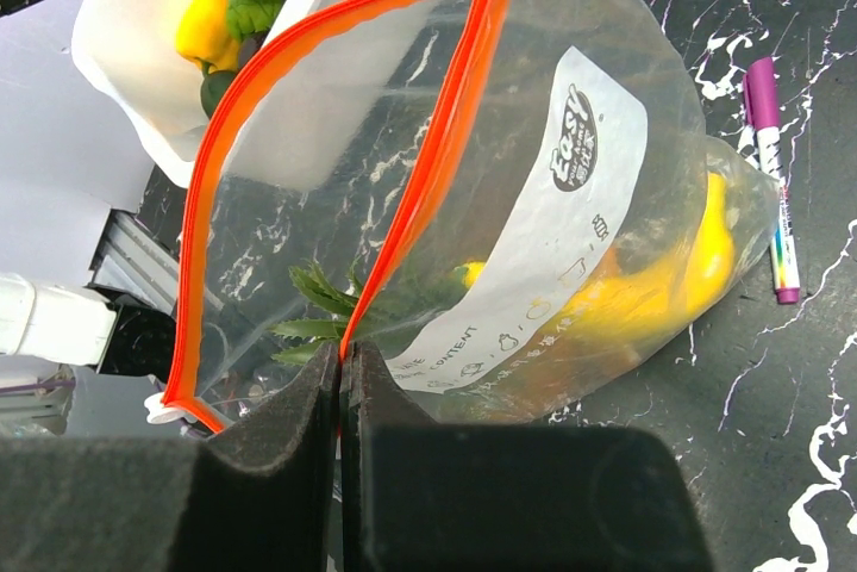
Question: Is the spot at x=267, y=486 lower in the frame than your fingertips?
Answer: yes

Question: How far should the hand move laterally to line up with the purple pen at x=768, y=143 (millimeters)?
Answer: 236 right

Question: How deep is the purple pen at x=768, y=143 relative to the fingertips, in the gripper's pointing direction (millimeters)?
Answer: 163

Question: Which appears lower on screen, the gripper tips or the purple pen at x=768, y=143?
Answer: the gripper tips

